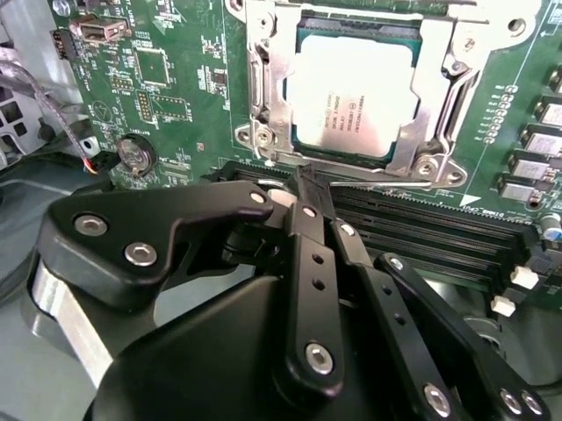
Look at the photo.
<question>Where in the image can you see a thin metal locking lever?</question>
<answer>(386, 182)</answer>
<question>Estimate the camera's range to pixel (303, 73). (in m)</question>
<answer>Approximately 0.130m.</answer>
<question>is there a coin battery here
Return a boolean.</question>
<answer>true</answer>
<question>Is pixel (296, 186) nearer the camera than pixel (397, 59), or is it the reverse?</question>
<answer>Pretty sure it's pixel (397, 59).</answer>
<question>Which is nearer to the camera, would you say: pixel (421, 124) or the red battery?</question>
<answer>I can't spot any red battery.</answer>
